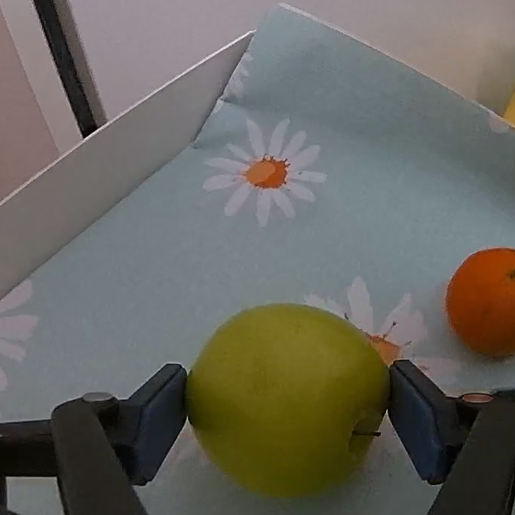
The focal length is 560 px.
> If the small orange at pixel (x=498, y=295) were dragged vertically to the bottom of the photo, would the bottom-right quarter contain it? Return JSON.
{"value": "yes"}
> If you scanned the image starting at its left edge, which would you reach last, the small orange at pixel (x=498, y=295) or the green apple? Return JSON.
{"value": "the small orange"}
